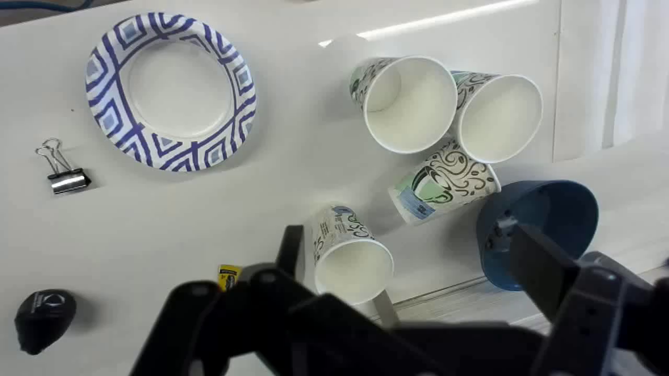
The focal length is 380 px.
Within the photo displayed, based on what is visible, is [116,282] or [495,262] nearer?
[116,282]

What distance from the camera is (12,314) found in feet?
1.535

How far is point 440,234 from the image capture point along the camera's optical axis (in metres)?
0.561

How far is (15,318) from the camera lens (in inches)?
16.91

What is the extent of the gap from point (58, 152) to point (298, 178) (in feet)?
0.830

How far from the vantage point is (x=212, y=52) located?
37.5 cm

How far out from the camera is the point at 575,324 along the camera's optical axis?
0.286ft

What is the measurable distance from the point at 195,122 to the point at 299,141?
11.6 cm

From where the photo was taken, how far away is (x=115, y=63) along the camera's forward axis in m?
0.355

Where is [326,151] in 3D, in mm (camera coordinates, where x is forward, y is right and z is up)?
(464, -13, 48)

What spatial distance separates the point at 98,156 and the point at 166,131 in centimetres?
7.8

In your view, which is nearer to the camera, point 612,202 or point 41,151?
point 41,151

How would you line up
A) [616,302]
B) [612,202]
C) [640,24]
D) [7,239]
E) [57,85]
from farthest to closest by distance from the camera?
[612,202] → [640,24] → [7,239] → [57,85] → [616,302]

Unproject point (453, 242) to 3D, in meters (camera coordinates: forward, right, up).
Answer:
(0.574, 0.174, -0.078)

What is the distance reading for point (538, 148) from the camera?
1.741 ft

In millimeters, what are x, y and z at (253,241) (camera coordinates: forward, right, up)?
(498, -108, -66)

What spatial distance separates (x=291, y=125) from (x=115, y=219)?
0.231 meters

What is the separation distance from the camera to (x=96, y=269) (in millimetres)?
466

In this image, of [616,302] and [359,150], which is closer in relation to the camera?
[616,302]

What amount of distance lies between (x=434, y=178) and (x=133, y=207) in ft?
1.151

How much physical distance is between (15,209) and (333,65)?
1.236ft

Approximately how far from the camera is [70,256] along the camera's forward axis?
1.480ft

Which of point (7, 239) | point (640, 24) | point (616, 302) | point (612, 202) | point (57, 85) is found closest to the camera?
point (616, 302)
